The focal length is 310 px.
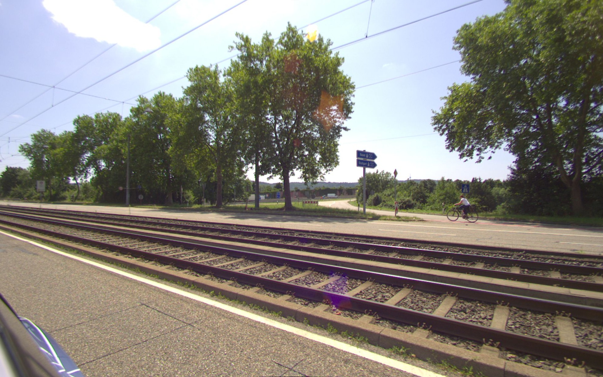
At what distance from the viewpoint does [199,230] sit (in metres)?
14.7

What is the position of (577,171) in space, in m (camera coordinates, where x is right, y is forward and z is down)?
(21.32, 23.80, -1.21)

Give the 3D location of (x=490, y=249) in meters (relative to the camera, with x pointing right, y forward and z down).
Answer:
(4.89, 7.92, 1.54)

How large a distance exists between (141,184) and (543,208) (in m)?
59.2

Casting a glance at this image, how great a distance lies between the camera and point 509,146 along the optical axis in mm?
27951

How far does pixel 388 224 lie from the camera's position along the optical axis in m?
19.0

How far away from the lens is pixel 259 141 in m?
28.9

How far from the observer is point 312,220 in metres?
22.1

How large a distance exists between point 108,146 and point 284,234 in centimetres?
6108

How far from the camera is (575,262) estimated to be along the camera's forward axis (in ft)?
22.5

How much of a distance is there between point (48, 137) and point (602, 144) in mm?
101511

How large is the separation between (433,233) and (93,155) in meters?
70.5

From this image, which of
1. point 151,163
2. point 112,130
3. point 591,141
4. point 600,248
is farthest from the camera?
point 112,130

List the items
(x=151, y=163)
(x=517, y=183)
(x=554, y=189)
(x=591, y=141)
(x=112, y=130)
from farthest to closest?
(x=112, y=130) → (x=151, y=163) → (x=517, y=183) → (x=554, y=189) → (x=591, y=141)

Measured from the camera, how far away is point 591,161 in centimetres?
2542

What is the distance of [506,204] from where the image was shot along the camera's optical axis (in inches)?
1076

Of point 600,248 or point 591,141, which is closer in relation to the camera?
point 600,248

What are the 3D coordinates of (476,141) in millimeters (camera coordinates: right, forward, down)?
(17450, 30498, -4361)

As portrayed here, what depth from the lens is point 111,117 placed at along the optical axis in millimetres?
67140

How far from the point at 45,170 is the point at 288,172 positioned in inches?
2996

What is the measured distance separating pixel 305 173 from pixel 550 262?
25.5 m

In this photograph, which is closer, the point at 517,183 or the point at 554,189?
the point at 554,189

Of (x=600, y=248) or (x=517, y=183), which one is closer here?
(x=600, y=248)
